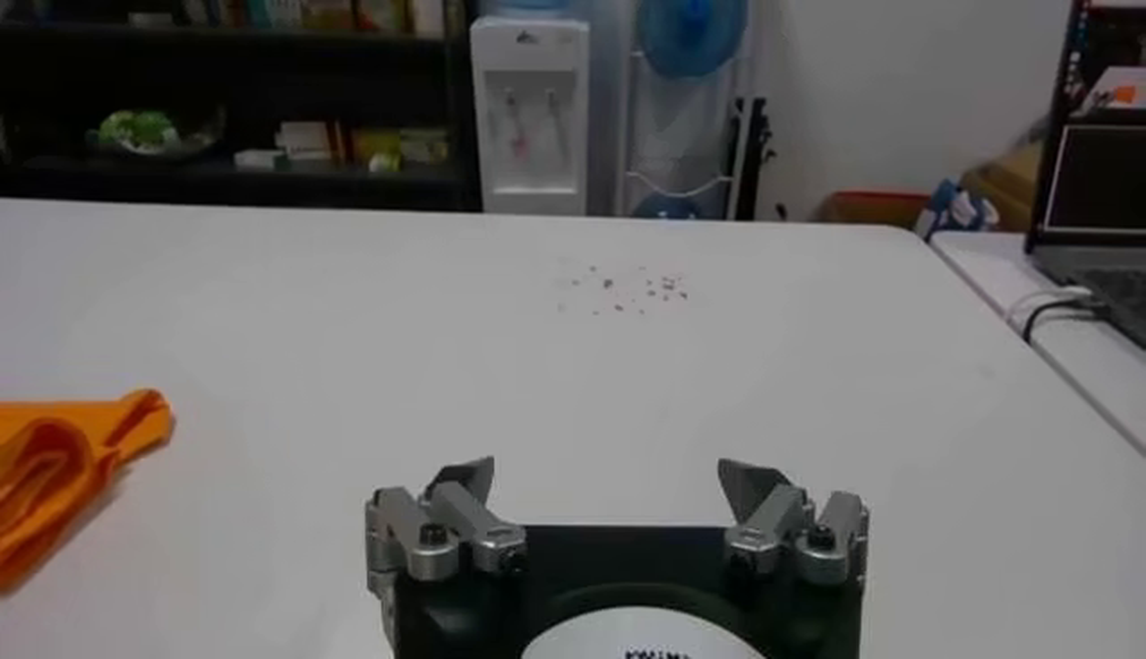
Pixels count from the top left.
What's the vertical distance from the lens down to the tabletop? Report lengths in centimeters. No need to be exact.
26
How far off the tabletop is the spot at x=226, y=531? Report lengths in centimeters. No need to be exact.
0
